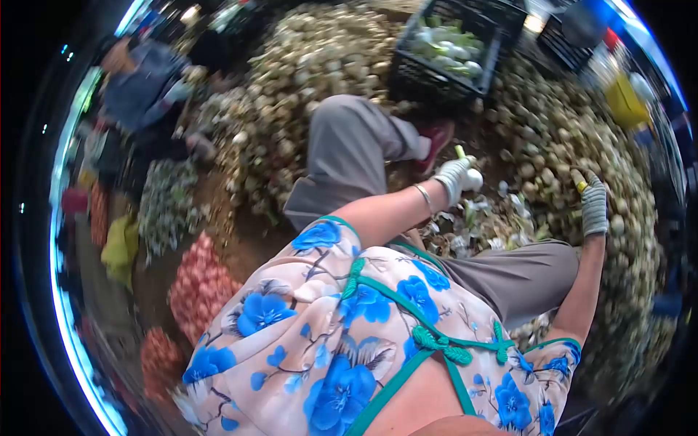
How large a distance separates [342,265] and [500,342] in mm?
213

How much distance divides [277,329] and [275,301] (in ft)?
0.11

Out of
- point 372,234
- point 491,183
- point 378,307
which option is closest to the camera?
point 378,307

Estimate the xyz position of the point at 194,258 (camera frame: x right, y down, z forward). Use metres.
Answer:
(-0.648, 0.148, 0.664)

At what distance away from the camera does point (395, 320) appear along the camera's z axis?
0.543 feet

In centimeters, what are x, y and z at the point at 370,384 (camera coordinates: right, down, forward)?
(0.4, 11.0, 12.0)

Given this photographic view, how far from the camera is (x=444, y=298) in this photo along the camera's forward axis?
0.22m

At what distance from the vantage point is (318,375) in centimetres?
10.9

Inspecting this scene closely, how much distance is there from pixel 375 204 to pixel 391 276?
14.0 cm

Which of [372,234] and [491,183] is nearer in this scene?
[372,234]

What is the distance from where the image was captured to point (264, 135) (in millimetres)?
599

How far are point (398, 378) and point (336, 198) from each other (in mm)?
316

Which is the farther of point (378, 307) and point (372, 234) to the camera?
point (372, 234)

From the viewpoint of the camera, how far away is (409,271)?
8.74 inches

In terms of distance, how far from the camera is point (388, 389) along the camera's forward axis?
121 mm

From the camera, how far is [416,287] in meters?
0.21

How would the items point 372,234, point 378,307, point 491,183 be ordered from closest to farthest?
point 378,307, point 372,234, point 491,183

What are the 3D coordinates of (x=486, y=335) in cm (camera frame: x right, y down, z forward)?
(13.8, 13.0, 19.9)

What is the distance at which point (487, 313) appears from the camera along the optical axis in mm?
234

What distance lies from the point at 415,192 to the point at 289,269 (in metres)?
0.23

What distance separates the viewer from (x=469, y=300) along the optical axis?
0.24 meters

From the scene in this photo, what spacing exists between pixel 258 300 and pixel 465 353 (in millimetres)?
183
